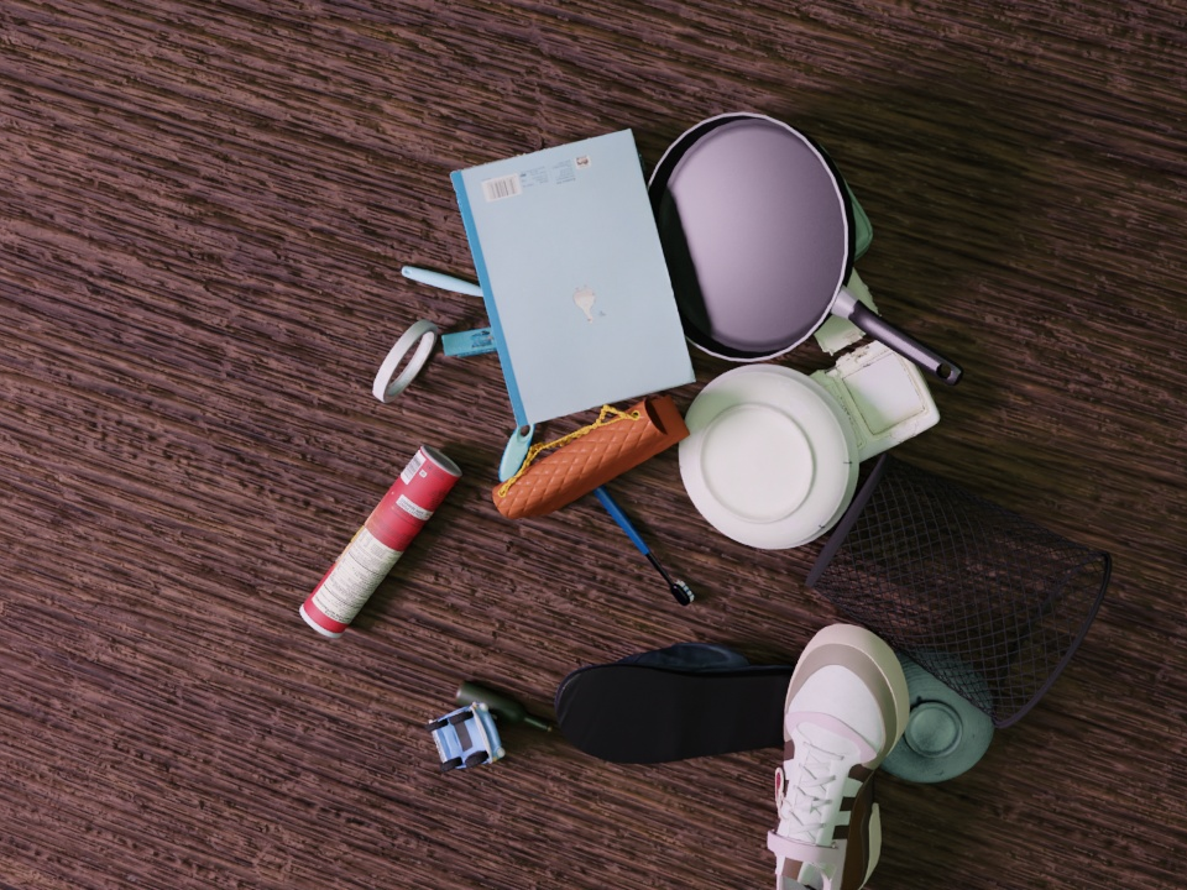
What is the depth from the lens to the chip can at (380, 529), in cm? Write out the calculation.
Edge pixels: (444, 455), (314, 630)
Real size across the view ≈ 22.3 cm
Size in pixels = √((444 - 314)² + (630 - 455)²) = 218 px
Focal length ≈ 1130 px
Distance = focal length · real size / size in pixels = 1130 · 22.3 / 218 = 115.6 cm
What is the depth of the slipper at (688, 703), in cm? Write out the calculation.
Edge pixels: (555, 712), (790, 681)
Real size across the view ≈ 23.4 cm
Size in pixels = √((790 - 555)² + (712 - 681)²) = 237 px
Distance = focal length · real size / size in pixels = 1130 · 23.4 / 237 = 111.6 cm
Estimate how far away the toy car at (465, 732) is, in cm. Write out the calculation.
Edge pixels: (437, 750), (496, 727)
Real size across the view ≈ 6.4 cm
Size in pixels = √((496 - 437)² + (750 - 727)²) = 63 px
Distance = focal length · real size / size in pixels = 1130 · 6.4 / 63 = 114.8 cm
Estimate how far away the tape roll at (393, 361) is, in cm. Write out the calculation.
Edge pixels: (433, 323), (375, 398)
Real size across the view ≈ 9.4 cm
Size in pixels = √((433 - 375)² + (398 - 323)²) = 95 px
Distance = focal length · real size / size in pixels = 1130 · 9.4 / 95 = 111.8 cm
